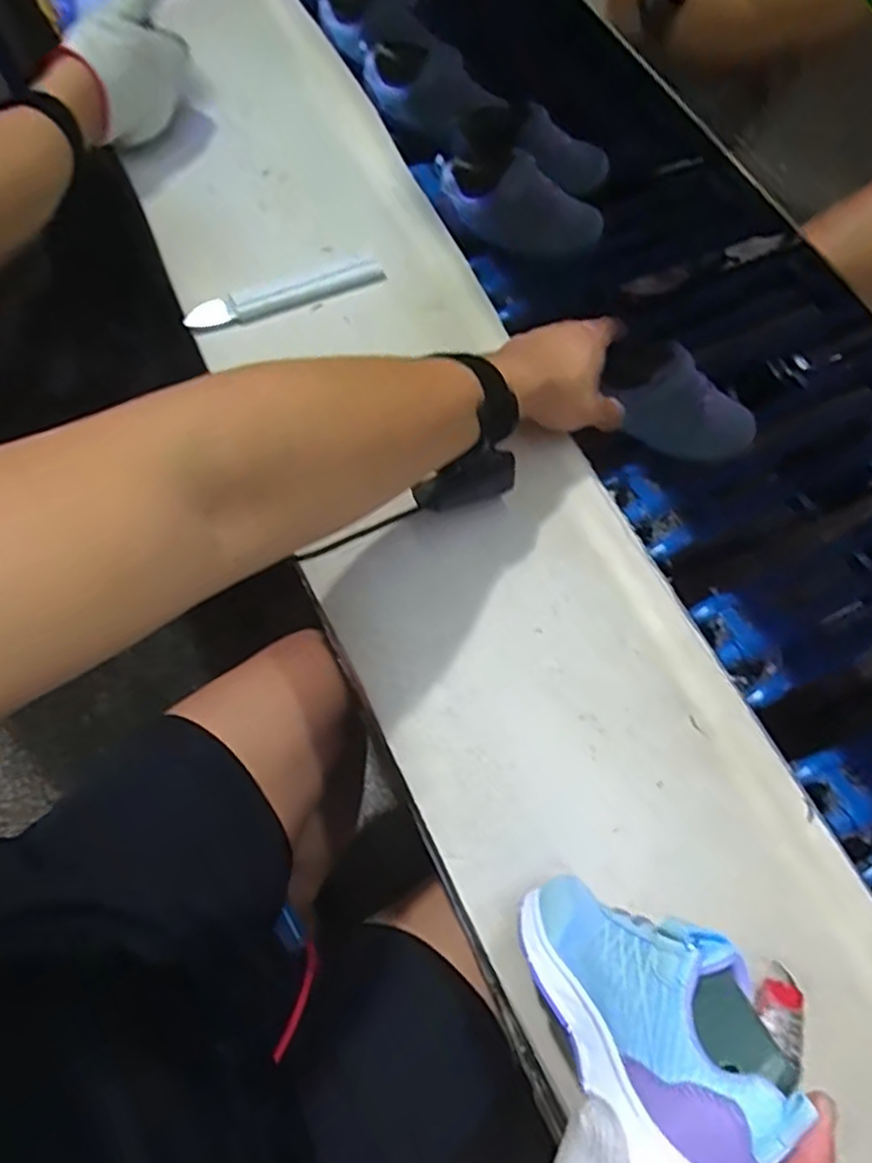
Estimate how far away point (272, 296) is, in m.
0.582
